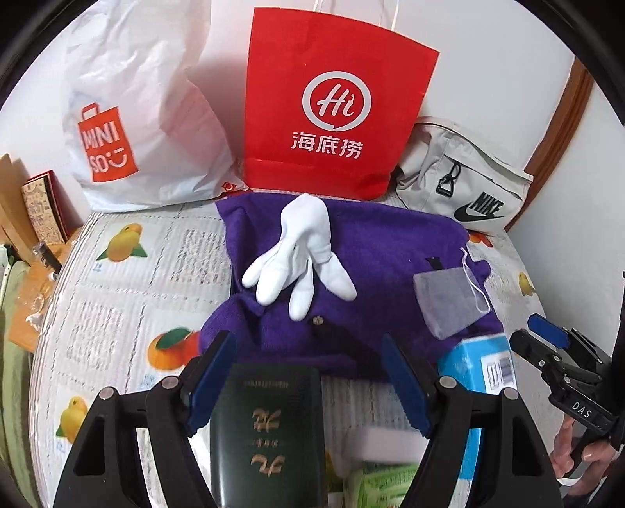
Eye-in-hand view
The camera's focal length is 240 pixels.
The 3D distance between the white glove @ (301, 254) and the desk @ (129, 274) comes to 21 cm.
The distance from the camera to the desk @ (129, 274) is 23 cm.
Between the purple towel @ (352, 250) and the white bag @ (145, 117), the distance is 29 cm.
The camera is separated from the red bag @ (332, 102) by 24 cm.
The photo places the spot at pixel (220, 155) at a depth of 29 cm.
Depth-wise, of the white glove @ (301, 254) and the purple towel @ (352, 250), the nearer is the white glove.
